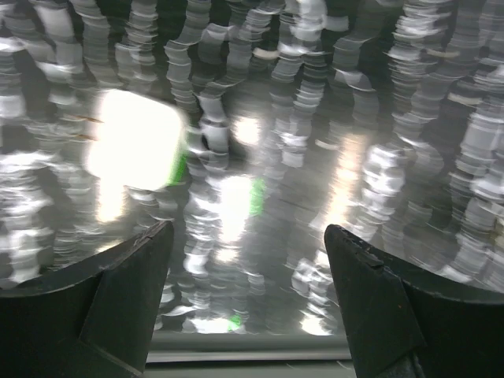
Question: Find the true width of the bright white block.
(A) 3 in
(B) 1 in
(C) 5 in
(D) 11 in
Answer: A

